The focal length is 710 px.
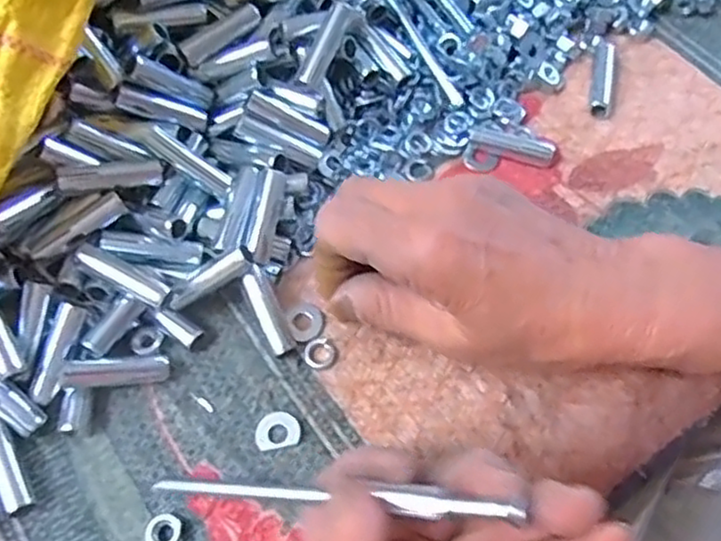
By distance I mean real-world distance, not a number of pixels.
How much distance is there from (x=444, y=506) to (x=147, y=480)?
0.411 feet

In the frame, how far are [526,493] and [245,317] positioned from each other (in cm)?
14.9

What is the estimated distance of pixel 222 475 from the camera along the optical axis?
28.7 centimetres

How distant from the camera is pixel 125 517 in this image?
279 millimetres

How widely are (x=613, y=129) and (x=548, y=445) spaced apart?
0.170 m

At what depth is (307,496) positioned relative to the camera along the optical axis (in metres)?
0.254

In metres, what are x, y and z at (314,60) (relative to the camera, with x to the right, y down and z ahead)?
(-0.022, -0.102, 0.344)

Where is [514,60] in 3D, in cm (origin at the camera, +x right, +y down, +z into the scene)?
(8.3, -11.3, 38.4)

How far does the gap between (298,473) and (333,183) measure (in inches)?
5.58

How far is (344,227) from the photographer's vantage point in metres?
0.268

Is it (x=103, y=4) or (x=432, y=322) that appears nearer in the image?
(x=432, y=322)

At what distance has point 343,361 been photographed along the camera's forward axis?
0.314 metres

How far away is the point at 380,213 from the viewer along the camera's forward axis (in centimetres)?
27.0

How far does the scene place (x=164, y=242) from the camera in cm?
31.1

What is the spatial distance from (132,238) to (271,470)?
0.378ft

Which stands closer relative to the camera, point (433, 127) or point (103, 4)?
point (103, 4)

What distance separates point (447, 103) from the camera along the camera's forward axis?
37.1 cm

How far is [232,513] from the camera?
11.00 inches

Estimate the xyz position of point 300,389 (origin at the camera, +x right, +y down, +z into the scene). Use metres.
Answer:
(-0.026, 0.051, 0.306)

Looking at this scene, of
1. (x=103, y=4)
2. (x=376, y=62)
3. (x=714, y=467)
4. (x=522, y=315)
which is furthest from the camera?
(x=714, y=467)

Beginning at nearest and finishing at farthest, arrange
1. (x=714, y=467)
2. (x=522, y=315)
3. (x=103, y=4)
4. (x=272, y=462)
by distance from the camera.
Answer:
(x=522, y=315)
(x=272, y=462)
(x=103, y=4)
(x=714, y=467)

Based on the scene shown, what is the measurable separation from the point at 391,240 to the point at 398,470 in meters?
0.080

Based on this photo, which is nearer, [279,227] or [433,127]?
[279,227]
